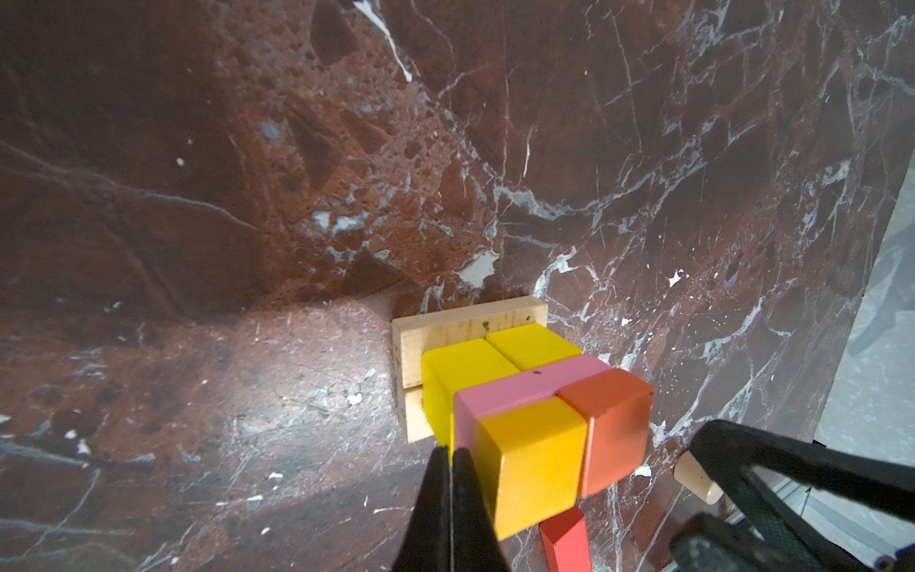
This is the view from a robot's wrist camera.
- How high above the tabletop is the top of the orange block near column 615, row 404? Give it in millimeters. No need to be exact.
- approximately 76 mm
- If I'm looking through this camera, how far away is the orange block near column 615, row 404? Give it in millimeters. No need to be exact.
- approximately 99 mm
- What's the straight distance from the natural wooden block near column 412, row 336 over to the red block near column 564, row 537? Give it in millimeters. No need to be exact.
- approximately 186 mm
